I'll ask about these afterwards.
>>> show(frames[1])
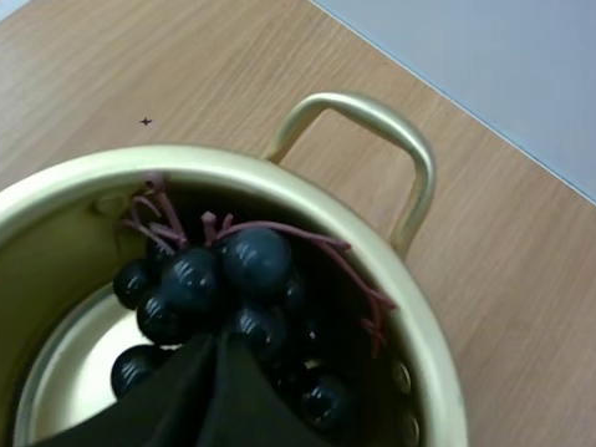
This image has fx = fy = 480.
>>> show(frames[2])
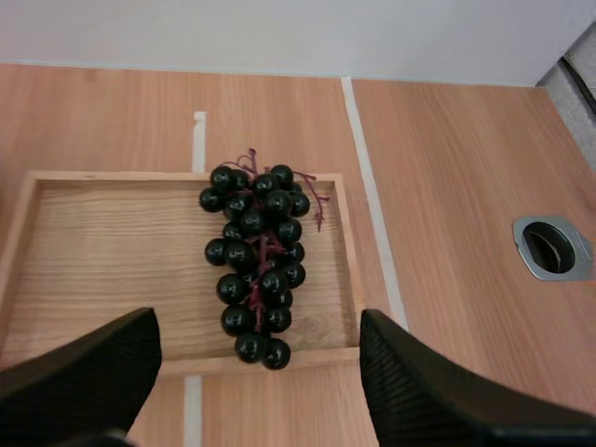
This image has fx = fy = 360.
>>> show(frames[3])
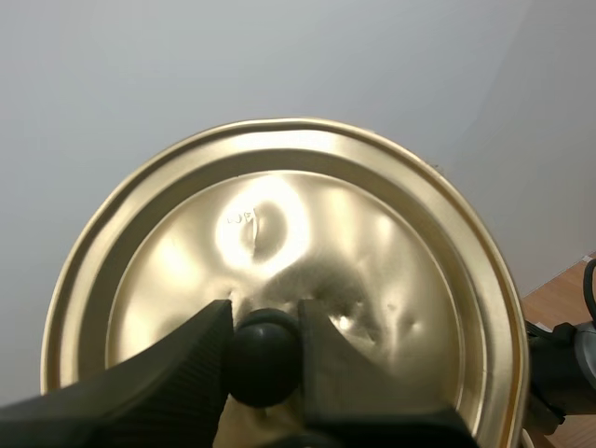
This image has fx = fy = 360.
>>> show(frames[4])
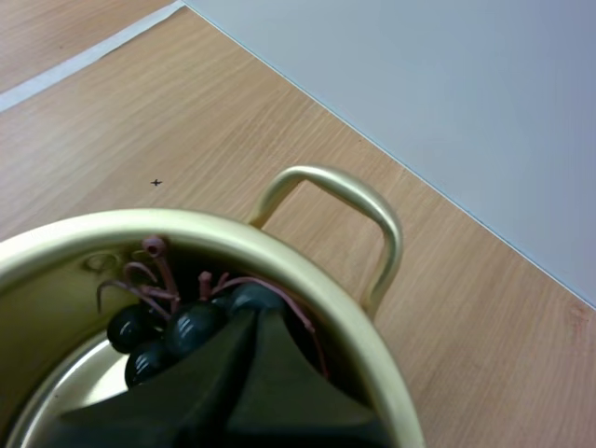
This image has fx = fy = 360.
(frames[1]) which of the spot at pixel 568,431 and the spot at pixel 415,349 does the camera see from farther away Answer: The spot at pixel 568,431, by depth.
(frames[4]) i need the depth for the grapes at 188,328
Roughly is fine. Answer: 108 mm from the camera.
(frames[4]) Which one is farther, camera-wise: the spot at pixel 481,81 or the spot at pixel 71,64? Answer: The spot at pixel 481,81, by depth.
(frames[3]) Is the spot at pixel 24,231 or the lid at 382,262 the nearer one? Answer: the lid at 382,262
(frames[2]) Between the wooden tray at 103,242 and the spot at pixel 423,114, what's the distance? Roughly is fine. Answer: Around 353 mm.
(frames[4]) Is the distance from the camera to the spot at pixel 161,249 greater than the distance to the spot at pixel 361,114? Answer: no
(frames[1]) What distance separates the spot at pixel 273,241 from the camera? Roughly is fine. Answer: Its depth is about 130 mm.
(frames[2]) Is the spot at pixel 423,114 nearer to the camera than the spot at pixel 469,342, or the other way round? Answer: Pretty sure it's the spot at pixel 469,342.
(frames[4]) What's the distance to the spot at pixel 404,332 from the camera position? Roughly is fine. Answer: It's about 189 mm away.
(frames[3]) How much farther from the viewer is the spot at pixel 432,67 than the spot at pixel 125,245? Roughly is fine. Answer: My estimate is 321 mm.
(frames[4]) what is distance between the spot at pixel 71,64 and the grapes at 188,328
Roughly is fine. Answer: Just about 217 mm.
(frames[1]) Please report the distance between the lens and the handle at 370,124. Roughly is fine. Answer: Its depth is about 141 mm.
